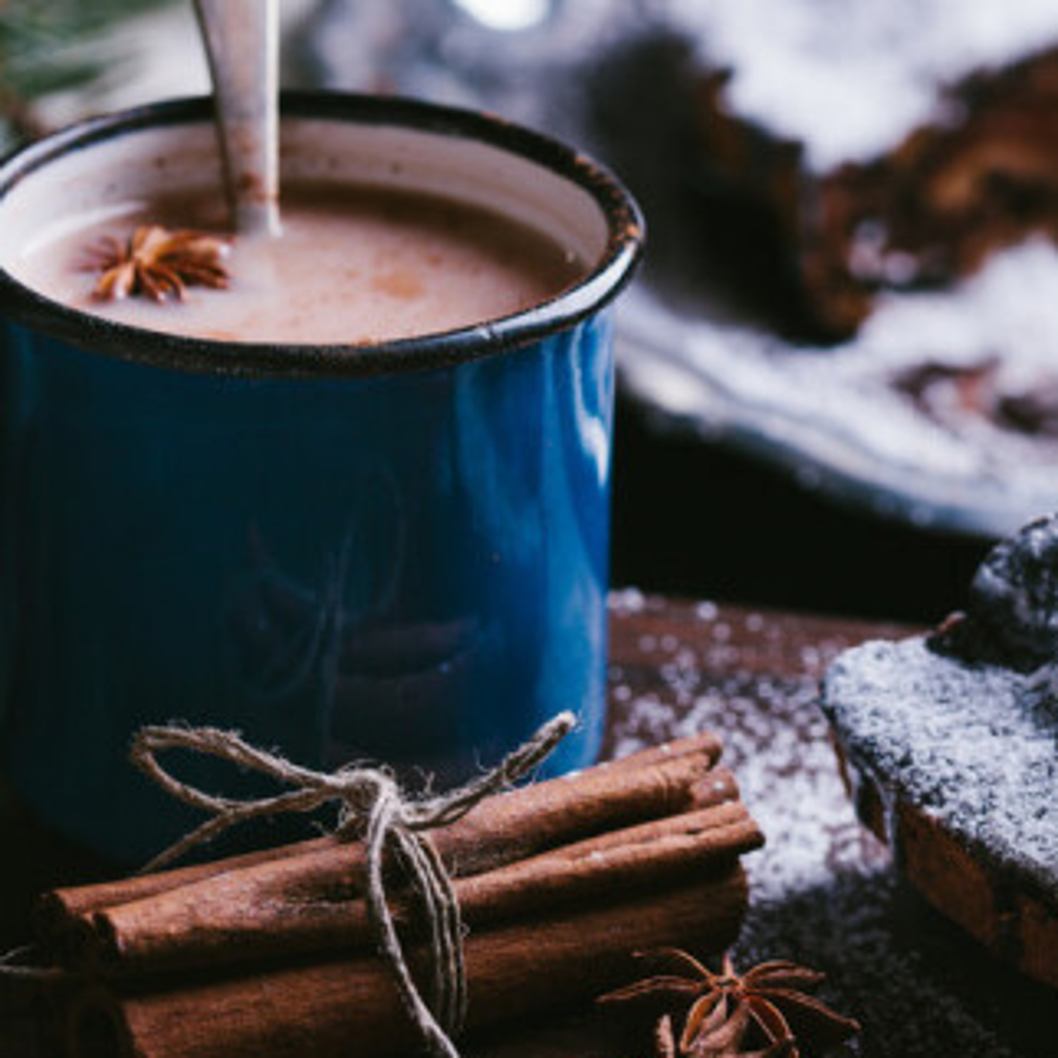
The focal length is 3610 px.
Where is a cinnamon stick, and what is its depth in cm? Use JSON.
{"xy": [349, 924], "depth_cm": 40.8}
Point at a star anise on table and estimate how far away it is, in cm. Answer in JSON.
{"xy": [744, 1000], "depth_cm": 41.8}
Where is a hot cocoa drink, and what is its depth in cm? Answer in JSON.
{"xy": [307, 267], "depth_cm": 44.8}
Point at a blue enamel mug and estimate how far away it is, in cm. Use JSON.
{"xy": [294, 481], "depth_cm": 41.3}
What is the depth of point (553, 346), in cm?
42.3
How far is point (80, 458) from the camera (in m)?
0.42
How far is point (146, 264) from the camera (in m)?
0.44
